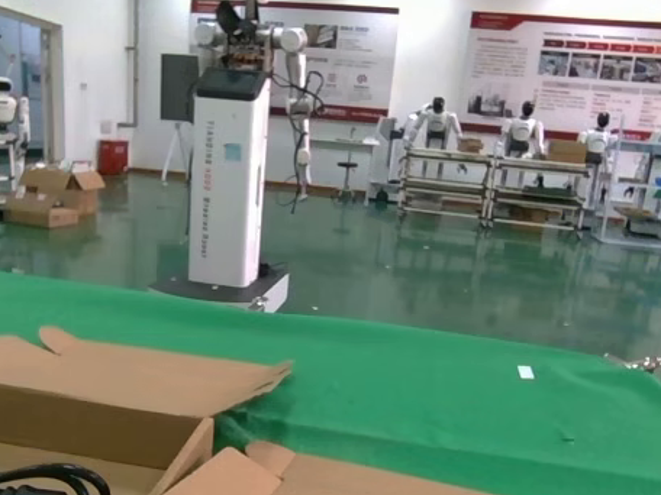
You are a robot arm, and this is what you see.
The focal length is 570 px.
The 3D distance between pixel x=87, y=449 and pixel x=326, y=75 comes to six hundred forty-one centimetres.
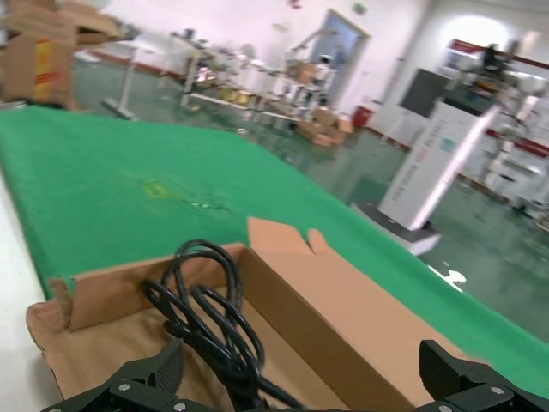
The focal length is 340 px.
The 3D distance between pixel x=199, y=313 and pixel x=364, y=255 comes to thirty-five centimetres.
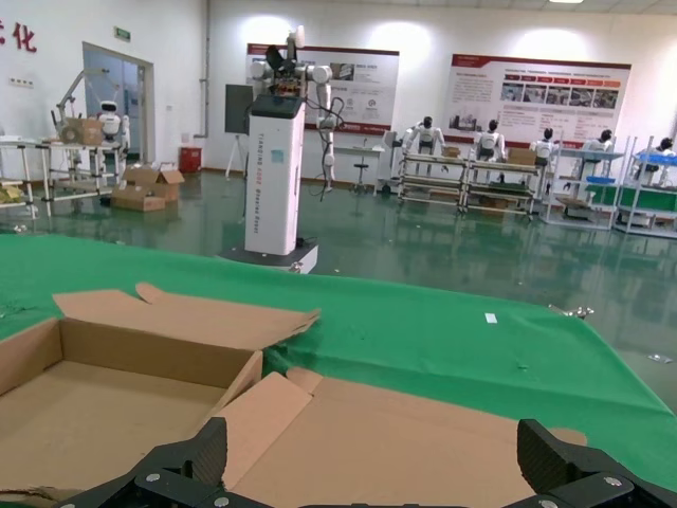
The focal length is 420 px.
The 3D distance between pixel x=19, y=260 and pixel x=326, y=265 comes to two hundred sixty-six centimetres.
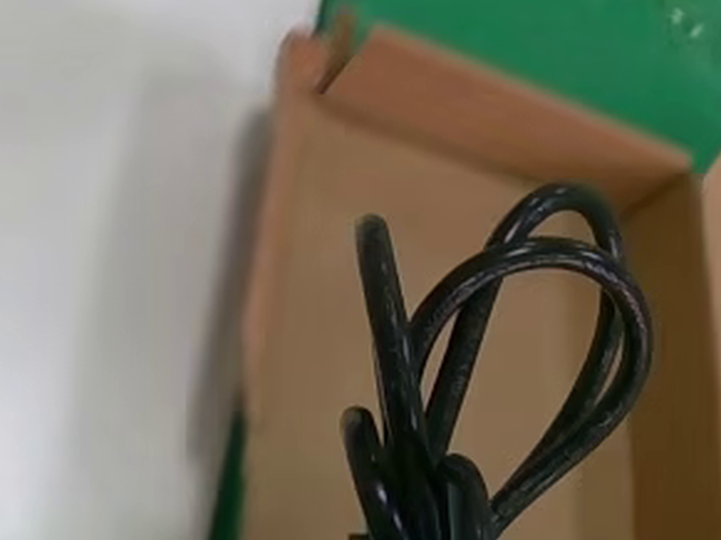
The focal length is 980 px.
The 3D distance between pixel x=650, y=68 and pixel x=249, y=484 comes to thirty-six centimetres.
